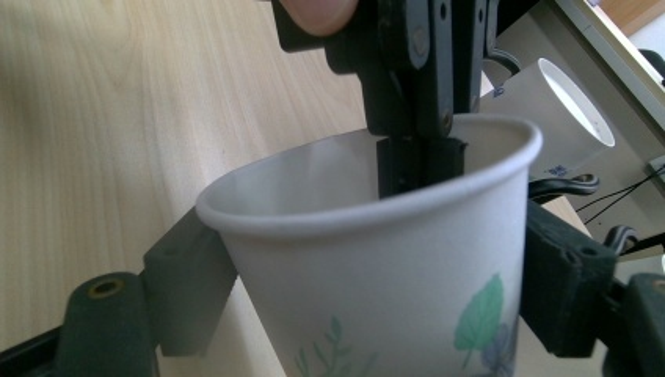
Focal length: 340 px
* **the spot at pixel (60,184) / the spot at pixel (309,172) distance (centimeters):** 13.5
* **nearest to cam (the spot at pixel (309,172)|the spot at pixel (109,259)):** spot at pixel (309,172)
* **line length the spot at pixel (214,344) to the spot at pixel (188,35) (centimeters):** 21.5
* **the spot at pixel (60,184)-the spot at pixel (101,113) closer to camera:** spot at pixel (60,184)
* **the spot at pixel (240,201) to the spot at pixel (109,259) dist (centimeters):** 10.7
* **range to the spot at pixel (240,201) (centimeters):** 9.0
